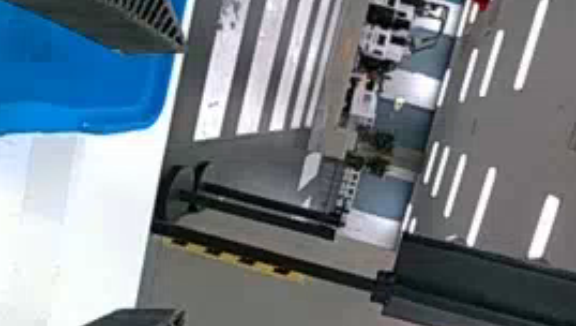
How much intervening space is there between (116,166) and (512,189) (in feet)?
17.31

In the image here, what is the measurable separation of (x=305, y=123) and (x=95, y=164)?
5144 mm

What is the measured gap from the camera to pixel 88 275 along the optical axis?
453 millimetres

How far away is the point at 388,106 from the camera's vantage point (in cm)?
1091.2

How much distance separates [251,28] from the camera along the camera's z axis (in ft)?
9.63

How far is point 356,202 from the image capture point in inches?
442.43

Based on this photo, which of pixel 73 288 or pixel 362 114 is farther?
pixel 362 114

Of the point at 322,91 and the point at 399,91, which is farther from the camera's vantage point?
the point at 399,91

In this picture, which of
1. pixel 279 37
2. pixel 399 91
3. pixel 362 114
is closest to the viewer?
pixel 279 37

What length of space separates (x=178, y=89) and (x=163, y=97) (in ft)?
6.33

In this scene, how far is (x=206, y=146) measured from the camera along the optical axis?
8.917 feet

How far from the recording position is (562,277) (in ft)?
5.02

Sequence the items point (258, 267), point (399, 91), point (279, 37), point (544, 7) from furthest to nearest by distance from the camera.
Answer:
point (399, 91) → point (544, 7) → point (279, 37) → point (258, 267)

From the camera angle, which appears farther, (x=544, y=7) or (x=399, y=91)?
(x=399, y=91)

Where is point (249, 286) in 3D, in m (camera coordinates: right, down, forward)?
(-0.187, 0.626, 2.377)

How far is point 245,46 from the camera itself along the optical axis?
2899 millimetres

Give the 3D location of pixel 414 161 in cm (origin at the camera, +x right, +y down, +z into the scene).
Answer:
(305.0, -3.0, 1086.6)

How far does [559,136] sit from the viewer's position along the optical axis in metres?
4.05

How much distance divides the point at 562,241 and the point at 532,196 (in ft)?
3.07

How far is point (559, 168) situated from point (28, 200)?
4.38 m

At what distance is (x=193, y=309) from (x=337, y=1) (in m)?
4.18

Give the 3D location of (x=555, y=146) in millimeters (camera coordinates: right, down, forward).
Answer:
(2543, -159, 4104)

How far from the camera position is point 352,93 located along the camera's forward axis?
8423 mm
